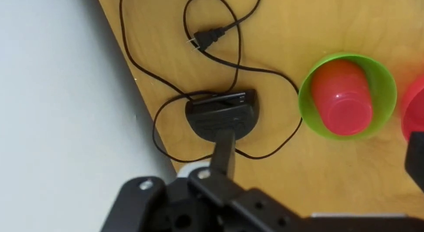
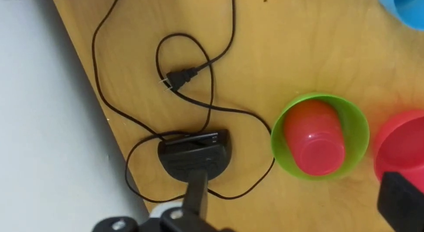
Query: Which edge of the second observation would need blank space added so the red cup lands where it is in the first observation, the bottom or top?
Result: bottom
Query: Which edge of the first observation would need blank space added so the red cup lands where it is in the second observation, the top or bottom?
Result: top
